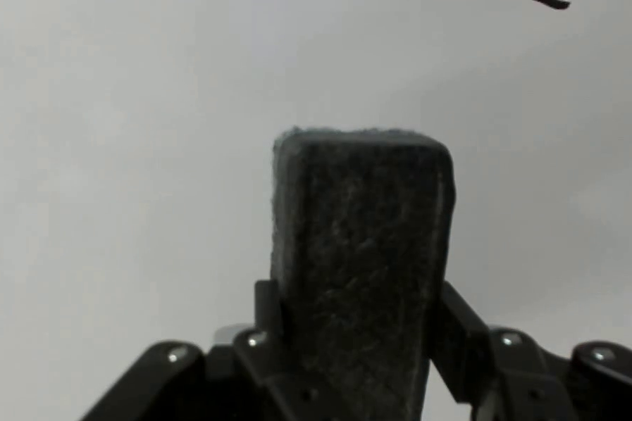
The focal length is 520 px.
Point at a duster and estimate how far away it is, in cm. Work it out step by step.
Pixel: (363, 211)
Opposite edges: (271, 273), (443, 278)
Size in pixels = √((443 − 271)² + (278 − 273)²) = 172 px
Actual size ≈ 5.2 cm
Distance from the camera = focal length × actual size / size in pixels = 520 × 5.2 / 172 = 15.7 cm
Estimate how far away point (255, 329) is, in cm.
12.9
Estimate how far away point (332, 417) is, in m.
0.090
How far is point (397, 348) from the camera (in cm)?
15.7
